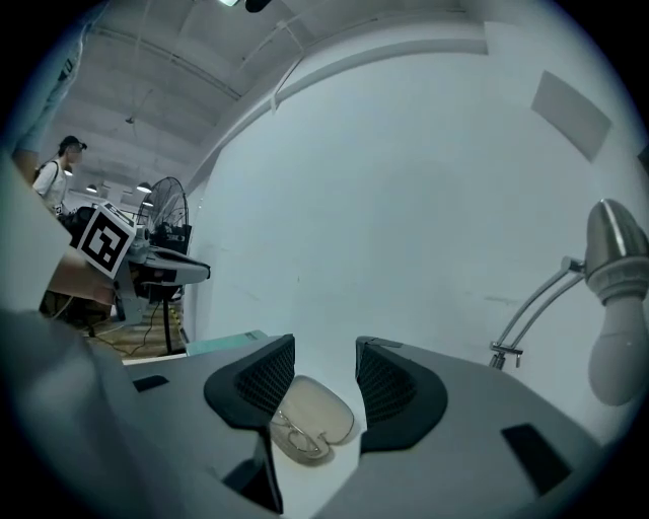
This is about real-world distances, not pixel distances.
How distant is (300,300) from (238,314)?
352 mm

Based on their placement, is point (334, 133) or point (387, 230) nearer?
point (387, 230)

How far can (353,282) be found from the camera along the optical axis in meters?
0.336

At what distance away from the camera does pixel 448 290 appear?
232mm

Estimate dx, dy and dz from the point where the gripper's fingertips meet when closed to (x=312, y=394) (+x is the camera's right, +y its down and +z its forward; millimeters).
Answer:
(-17, 202, 131)

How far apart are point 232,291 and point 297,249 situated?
16.13 inches

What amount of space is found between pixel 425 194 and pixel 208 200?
1483mm

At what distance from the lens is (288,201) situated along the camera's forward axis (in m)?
0.494

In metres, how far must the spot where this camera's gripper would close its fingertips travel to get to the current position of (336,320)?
0.256

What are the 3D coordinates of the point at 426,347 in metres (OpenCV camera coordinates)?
(0.189, 0.162, 0.236)

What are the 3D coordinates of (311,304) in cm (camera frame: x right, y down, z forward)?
(-3.6, 11.3, 38.7)

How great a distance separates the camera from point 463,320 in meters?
0.209

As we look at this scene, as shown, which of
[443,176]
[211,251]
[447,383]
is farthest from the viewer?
[211,251]

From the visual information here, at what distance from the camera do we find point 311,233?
1.373 feet

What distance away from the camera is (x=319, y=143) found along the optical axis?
459mm

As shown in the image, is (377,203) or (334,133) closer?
(377,203)

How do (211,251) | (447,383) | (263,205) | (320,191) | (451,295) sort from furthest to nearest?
1. (211,251)
2. (263,205)
3. (320,191)
4. (451,295)
5. (447,383)

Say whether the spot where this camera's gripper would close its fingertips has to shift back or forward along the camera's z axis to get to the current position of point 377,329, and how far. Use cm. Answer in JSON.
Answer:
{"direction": "forward", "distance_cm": 18.5}

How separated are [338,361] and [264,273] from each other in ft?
1.188

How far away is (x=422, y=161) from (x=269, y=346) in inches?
16.76

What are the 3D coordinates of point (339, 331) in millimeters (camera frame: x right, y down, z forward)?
(31, 165, 337)

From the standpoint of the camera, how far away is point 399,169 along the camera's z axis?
0.308m

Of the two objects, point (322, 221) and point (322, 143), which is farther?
point (322, 143)

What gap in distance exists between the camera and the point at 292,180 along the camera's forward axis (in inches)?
19.65

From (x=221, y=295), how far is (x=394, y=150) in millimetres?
899

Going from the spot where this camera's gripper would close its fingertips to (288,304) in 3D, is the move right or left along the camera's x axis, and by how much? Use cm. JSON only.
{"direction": "left", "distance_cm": 10.1}

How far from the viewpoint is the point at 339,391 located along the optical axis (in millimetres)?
309
